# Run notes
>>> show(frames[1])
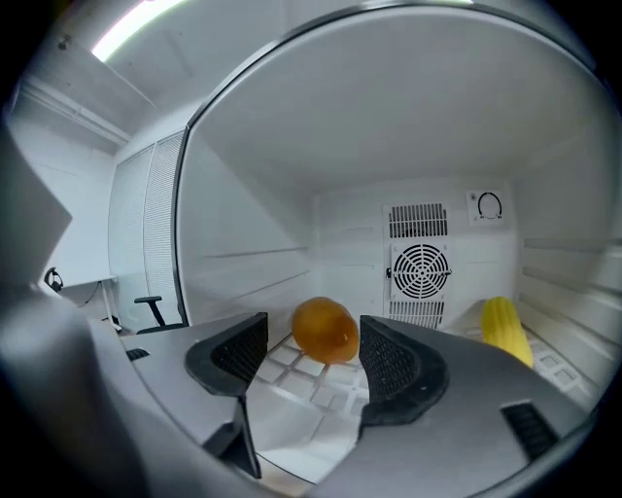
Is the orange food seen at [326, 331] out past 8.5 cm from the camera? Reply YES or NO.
YES
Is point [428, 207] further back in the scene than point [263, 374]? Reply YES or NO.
YES
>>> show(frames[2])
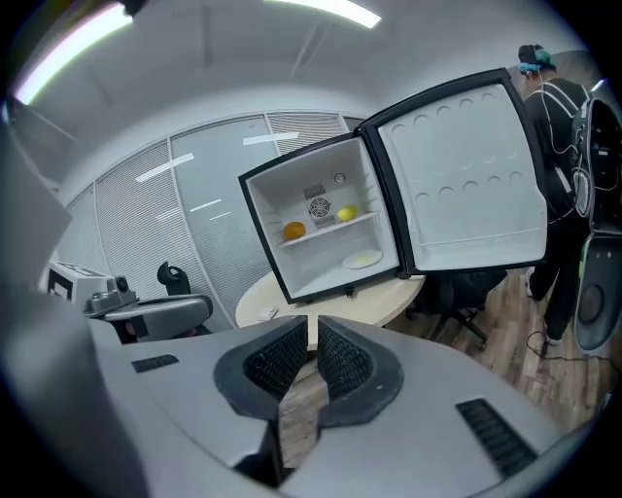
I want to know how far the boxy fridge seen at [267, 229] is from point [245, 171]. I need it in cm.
123.0 cm
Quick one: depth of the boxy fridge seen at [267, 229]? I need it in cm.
45.7 cm
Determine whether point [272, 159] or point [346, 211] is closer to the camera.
point [346, 211]
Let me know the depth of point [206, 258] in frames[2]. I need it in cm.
120.0 cm
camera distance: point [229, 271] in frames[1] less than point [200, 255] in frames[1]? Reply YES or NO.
NO
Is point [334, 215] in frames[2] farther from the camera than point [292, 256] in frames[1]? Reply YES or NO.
YES
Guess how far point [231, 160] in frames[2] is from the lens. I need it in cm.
125.7 cm
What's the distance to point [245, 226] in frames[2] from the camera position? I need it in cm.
133.4 cm
